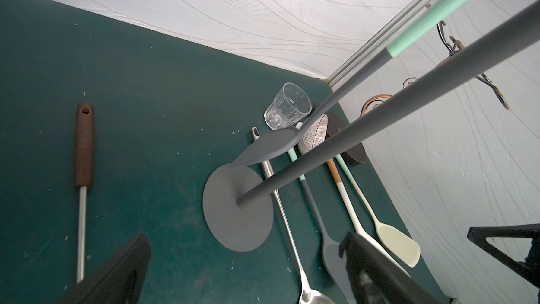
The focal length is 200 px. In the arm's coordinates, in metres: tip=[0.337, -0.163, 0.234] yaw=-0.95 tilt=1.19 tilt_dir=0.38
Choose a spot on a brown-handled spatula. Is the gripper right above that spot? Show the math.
Brown-handled spatula: at (84, 121)
Where the gripper would land: (155, 277)
Gap right in the picture ≈ -0.136 m
Gap up in the picture ≈ 0.157 m
Picture right, in the arm's axes = (cos(yaw), sin(yaw)) = (cos(-0.95), sin(-0.95)) = (0.582, -0.813)
Picture up, in the arm's axes = (-sin(yaw), cos(yaw)) = (0.813, 0.582)
Move = gap right · picture right + gap up · picture up = -0.136 · (0.582, -0.813) + 0.157 · (0.813, 0.582) = (0.048, 0.202) m
Goal = tip + move = (0.337, -0.163) + (0.048, 0.202) = (0.385, 0.039) m
Length of the move = √(0.048² + 0.202²) = 0.208 m
Lined up (within 0.02 m)? 0.208 ≥ 0.02, so no
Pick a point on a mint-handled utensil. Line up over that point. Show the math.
Mint-handled utensil: at (446, 3)
Where the gripper would land: (155, 277)
Gap right in the picture ≈ 0.084 m
Gap up in the picture ≈ 0.118 m
Picture right, in the arm's axes = (cos(yaw), sin(yaw)) = (cos(-0.95), sin(-0.95)) = (0.582, -0.813)
Picture up, in the arm's axes = (-sin(yaw), cos(yaw)) = (0.813, 0.582)
Move = gap right · picture right + gap up · picture up = 0.084 · (0.582, -0.813) + 0.118 · (0.813, 0.582) = (0.145, 0.000) m
Goal = tip + move = (0.337, -0.163) + (0.145, 0.000) = (0.482, -0.163) m
Length of the move = √(0.145² + 0.000²) = 0.145 m
Lined up before the move (within 0.02 m)? 0.145 ≥ 0.02, so no
